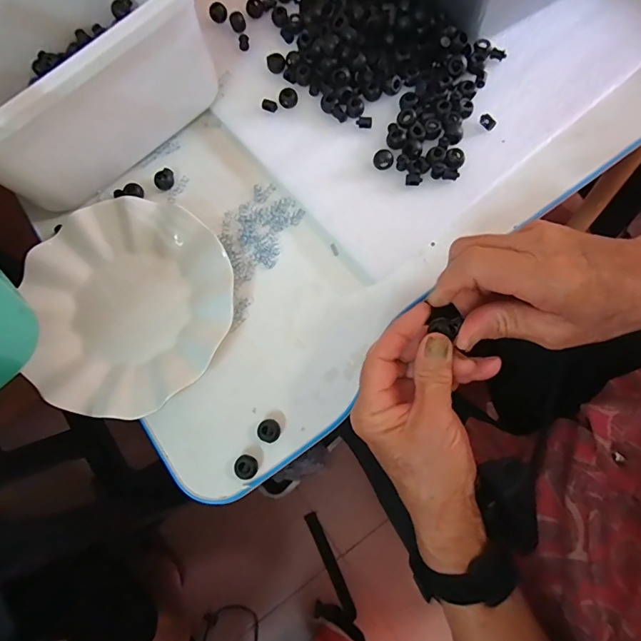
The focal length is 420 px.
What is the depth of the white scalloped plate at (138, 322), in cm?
35.2
